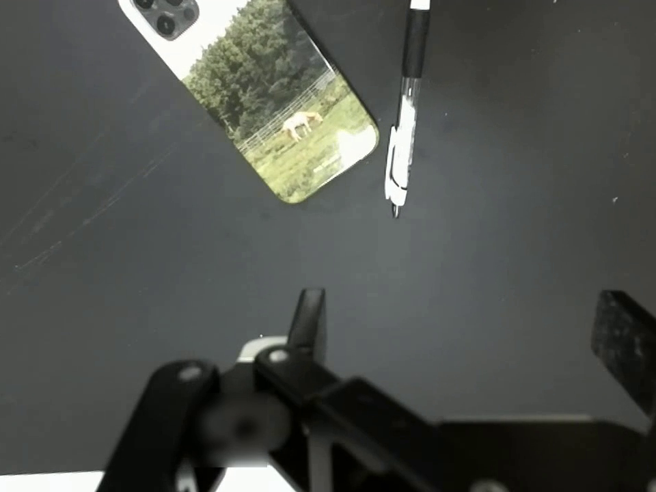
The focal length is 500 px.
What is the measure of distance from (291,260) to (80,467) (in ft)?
0.884

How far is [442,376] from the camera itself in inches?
14.92

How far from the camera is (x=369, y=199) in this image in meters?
0.319

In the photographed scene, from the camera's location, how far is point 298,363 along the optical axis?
11.3 cm

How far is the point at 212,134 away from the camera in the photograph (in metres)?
0.307

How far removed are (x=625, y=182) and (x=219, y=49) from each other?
0.259m

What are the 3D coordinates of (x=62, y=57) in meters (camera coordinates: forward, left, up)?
(0.293, 0.147, 0.105)

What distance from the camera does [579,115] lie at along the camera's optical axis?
0.952ft

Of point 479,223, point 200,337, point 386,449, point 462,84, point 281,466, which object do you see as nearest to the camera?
point 386,449

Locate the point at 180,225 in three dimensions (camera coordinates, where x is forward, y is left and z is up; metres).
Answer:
(0.334, 0.095, 0.014)

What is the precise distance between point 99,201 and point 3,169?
0.057m

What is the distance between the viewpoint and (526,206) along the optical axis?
0.316 metres

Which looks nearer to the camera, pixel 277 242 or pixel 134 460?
pixel 134 460

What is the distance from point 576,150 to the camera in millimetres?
299

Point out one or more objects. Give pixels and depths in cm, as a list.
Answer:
- phone [270, 103]: 28.9 cm
- pen [406, 126]: 29.3 cm

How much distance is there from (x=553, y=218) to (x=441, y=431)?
0.894 ft

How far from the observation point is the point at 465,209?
1.048ft

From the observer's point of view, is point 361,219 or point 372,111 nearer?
point 372,111
